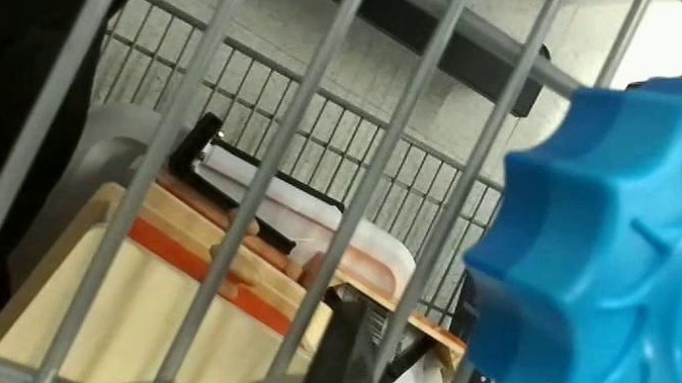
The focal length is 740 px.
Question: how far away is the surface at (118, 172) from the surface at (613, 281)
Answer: about 454 millimeters

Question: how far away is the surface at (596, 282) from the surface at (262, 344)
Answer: about 262 millimeters

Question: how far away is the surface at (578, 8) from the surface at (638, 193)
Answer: about 885 millimeters

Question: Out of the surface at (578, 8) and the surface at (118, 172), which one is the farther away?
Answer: the surface at (578, 8)

